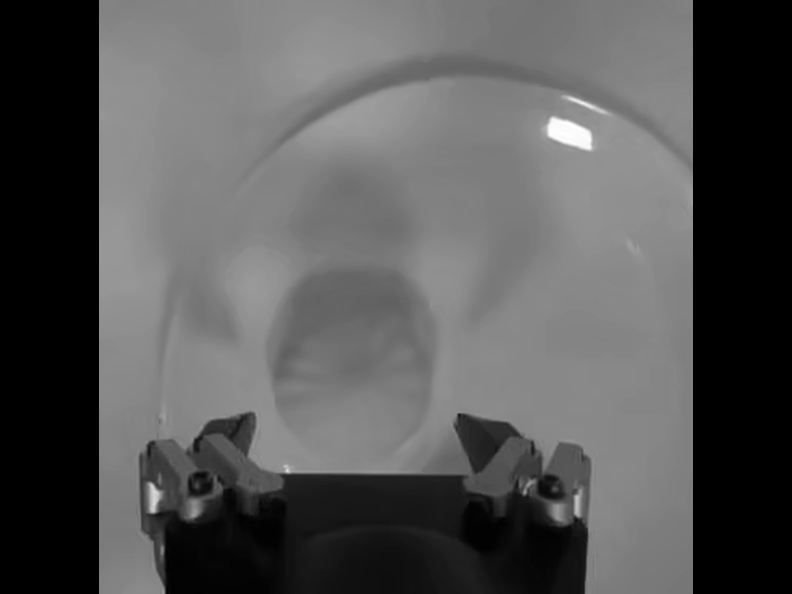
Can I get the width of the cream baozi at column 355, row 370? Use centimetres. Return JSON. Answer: {"result_cm": 8.1}
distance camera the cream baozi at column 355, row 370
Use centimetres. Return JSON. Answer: {"result_cm": 27.7}
